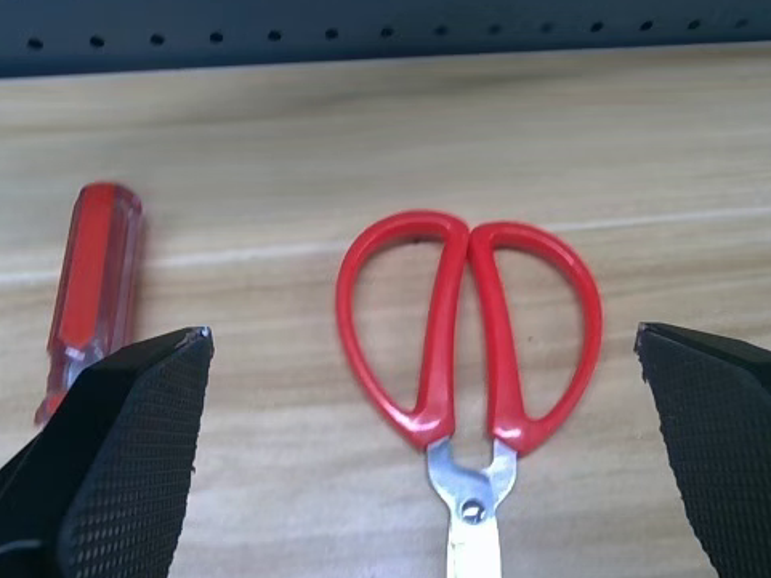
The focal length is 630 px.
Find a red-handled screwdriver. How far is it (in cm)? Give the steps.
Position in the image: (93, 324)
Opposite edges: (56, 299), (131, 314)
Size in pixels = sqrt((131 - 56)**2 + (314 - 299)**2) = 76 px
True size ~ 2.3 cm
Distance from the camera = focal length * true size / size in pixels = 630 * 2.3 / 76 = 19.1 cm
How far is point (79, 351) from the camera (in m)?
0.19
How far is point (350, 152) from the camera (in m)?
0.26
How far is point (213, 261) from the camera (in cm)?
22.6
